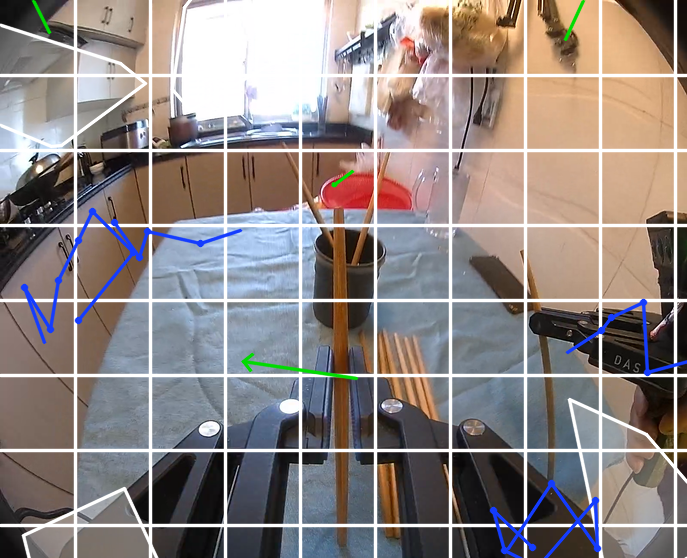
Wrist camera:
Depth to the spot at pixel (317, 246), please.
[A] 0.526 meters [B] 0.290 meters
[B]

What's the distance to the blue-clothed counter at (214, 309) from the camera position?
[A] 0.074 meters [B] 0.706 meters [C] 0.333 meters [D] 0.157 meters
[C]

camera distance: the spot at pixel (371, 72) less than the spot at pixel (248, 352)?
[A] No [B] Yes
[A]

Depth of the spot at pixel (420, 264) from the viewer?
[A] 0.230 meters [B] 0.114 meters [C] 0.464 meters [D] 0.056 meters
[C]

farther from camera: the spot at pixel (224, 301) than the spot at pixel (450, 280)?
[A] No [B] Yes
[A]

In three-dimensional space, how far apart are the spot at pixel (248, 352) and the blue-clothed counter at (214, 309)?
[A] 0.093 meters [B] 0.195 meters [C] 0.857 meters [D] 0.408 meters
[A]

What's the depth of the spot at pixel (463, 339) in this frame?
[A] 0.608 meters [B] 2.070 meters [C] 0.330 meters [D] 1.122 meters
[C]

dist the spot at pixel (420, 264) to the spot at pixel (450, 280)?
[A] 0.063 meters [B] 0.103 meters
[A]

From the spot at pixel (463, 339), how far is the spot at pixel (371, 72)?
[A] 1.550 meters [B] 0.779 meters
[A]

